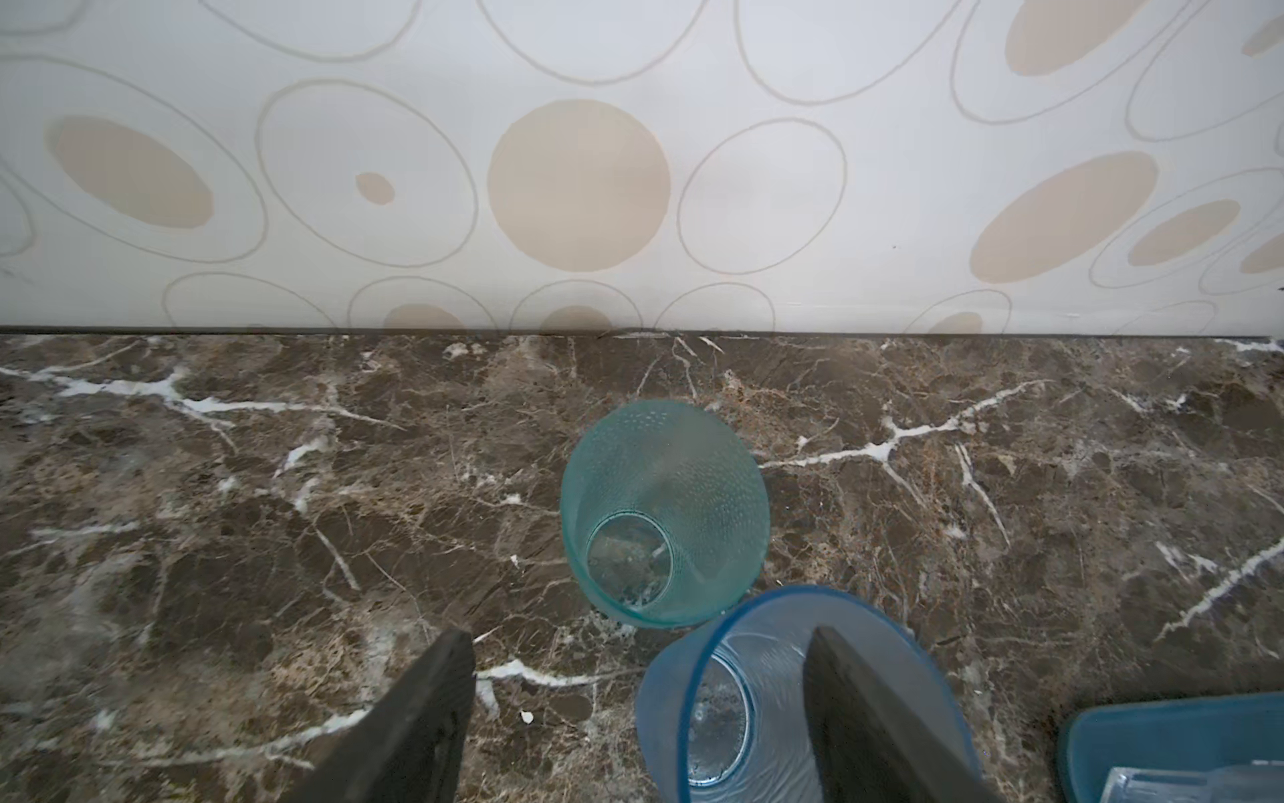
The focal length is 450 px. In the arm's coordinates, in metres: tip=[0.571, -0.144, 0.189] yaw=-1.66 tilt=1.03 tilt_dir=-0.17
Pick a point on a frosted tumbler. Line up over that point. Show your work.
Frosted tumbler: at (639, 573)
Where the gripper would land: (592, 679)
Gap right in the image ≈ 0.026 m
Gap up in the image ≈ 0.050 m
Image right, in the arm's axes = (cos(yaw), sin(yaw)) = (cos(-1.66), sin(-1.66)) = (-0.089, -0.996)
Image up, in the arm's axes = (-sin(yaw), cos(yaw)) = (0.996, -0.089)
Move = gap right · image right + gap up · image up = 0.026 · (-0.089, -0.996) + 0.050 · (0.996, -0.089) = (0.047, -0.030) m
New position = tip + move = (0.571, -0.144) + (0.047, -0.030) = (0.618, -0.174) m
Distance to move = √(0.047² + (-0.030)²) = 0.056 m
Lined up before the move (within 0.02 m)? 0.056 ≥ 0.02, so no
